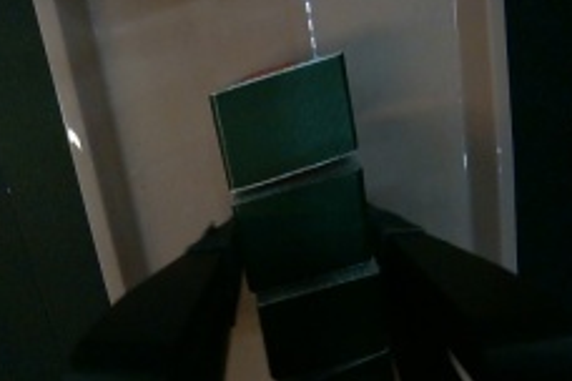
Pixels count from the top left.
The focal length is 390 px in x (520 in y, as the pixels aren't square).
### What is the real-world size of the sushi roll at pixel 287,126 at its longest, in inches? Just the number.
1.4

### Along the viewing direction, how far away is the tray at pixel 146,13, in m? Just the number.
0.141

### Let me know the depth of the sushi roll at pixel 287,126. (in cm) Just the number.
10.9

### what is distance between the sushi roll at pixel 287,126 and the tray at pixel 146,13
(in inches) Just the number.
2.7

